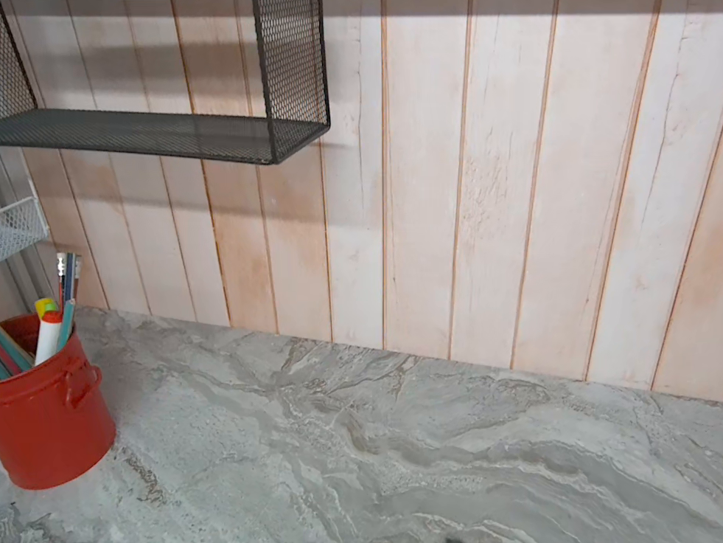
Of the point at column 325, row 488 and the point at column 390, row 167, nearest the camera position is the point at column 325, row 488.
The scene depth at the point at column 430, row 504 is 16 inches.
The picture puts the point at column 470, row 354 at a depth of 22 inches.
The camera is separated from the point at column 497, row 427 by 19 inches.
